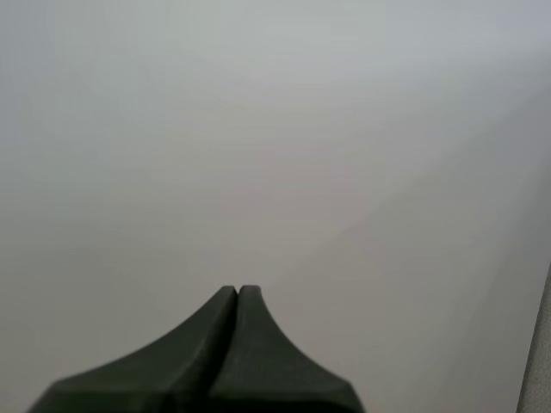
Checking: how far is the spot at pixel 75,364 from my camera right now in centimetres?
31.2 cm

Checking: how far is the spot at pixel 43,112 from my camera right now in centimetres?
26.3 cm

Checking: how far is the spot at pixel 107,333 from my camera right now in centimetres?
31.2 cm

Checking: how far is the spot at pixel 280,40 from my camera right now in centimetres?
28.2 cm

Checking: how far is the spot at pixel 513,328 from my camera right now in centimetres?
39.1 cm

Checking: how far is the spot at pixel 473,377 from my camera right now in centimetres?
40.4 cm

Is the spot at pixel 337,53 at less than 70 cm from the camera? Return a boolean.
True

